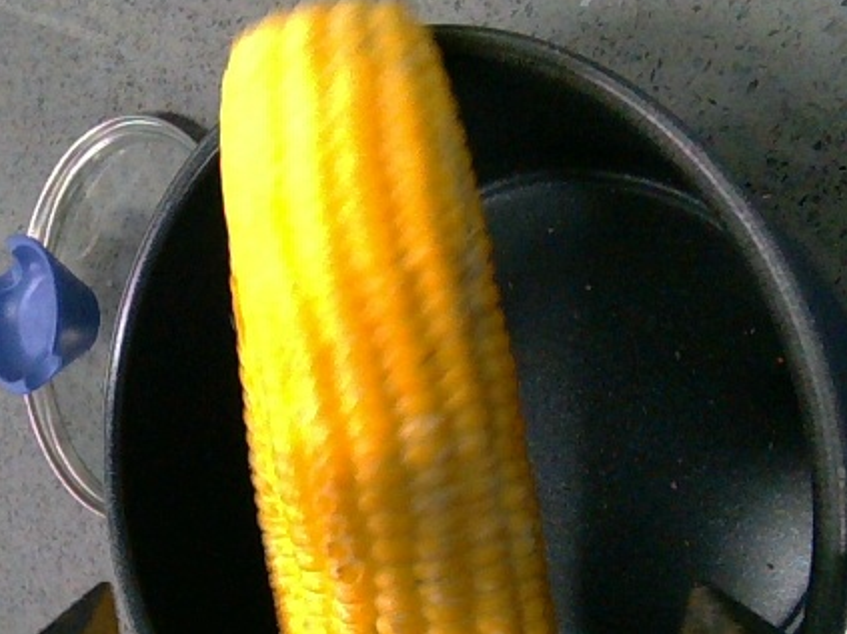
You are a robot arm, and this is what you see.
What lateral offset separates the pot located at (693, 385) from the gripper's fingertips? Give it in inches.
right: 3.1 in

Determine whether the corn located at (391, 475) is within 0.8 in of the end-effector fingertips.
nope

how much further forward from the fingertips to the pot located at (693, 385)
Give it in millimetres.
roughly 89 mm

